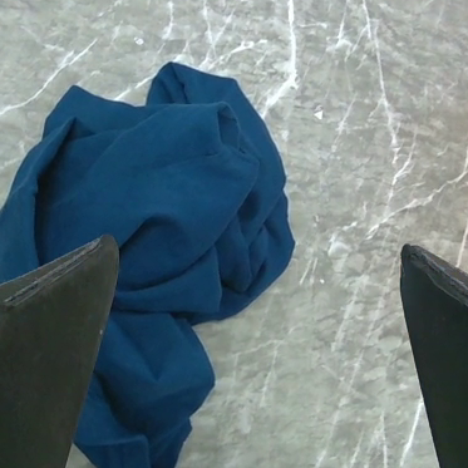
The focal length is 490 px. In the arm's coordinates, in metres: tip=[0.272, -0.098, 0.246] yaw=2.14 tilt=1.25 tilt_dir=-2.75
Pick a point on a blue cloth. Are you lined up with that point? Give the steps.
Blue cloth: pixel (176, 176)
Where the gripper would land if lowered straight down: (139, 298)
Offset right in the image ~ 0.010 m
Offset up in the image ~ 0.067 m
Image right, in the arm's axes = (cos(yaw), sin(yaw)) = (cos(2.14), sin(2.14)) = (-0.539, 0.842)
Image up, in the arm's axes = (-sin(yaw), cos(yaw)) = (-0.842, -0.539)
Move = offset right * image right + offset up * image up = 0.010 * (-0.539, 0.842) + 0.067 * (-0.842, -0.539) = (-0.062, -0.028) m
New position = tip + move = (0.272, -0.098) + (-0.062, -0.028) = (0.210, -0.126) m
Distance to move = sqrt((-0.062)**2 + (-0.028)**2) = 0.068 m
Lined up (within 0.02 m)? 0.068 >= 0.02, so no
